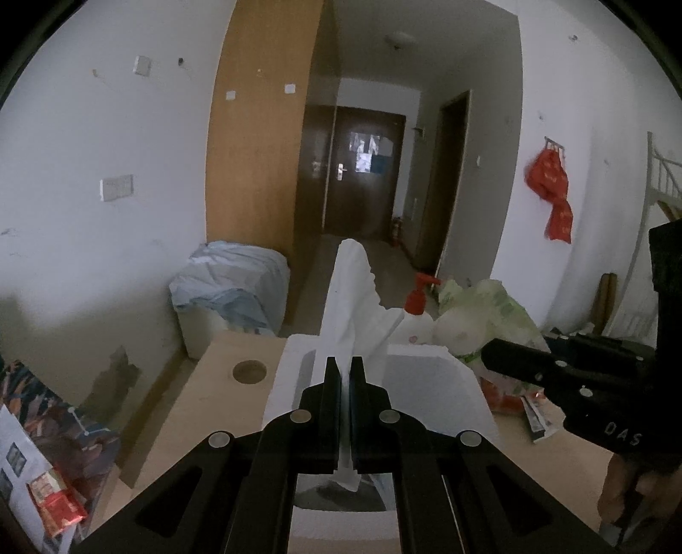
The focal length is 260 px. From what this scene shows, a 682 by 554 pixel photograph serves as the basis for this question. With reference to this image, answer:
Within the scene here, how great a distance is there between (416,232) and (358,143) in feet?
5.235

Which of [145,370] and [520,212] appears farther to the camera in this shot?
[520,212]

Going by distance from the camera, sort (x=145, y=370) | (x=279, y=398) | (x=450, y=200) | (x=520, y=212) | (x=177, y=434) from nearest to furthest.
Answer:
(x=279, y=398), (x=177, y=434), (x=145, y=370), (x=520, y=212), (x=450, y=200)

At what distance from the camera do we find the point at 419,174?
3053mm

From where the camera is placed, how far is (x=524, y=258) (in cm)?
143.3

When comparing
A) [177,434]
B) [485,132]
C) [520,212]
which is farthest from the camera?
[485,132]

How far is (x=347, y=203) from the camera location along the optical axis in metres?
3.782

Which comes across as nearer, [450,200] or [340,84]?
[450,200]

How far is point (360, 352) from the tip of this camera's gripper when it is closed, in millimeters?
12

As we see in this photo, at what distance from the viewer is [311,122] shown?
1.466 metres

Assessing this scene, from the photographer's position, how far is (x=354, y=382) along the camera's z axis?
0.098 metres

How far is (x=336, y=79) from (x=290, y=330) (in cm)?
282.1

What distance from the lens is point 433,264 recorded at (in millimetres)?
2521

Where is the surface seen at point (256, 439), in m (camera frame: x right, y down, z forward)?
(-0.028, 0.046, 0.072)

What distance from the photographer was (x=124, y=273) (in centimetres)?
79.2

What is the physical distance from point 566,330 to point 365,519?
2.583 m

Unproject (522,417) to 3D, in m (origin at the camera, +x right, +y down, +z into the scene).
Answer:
(0.314, 0.211, 0.342)

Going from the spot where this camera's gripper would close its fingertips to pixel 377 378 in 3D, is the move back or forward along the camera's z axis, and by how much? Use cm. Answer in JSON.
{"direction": "forward", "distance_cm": 2.0}

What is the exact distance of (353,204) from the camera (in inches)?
149.17

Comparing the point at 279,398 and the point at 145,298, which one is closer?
the point at 279,398

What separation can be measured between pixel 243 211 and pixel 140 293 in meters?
0.787

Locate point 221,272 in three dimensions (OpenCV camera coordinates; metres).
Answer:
(-0.623, -0.127, 1.255)

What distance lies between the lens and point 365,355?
0.138 m

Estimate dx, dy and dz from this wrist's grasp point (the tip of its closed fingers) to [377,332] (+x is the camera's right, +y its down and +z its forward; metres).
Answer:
(0.020, -0.014, 0.020)

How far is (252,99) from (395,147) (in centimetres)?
280.3

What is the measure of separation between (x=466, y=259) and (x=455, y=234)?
32.5cm

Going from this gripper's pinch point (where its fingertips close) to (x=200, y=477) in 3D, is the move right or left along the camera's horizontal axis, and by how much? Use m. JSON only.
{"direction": "left", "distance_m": 0.038}
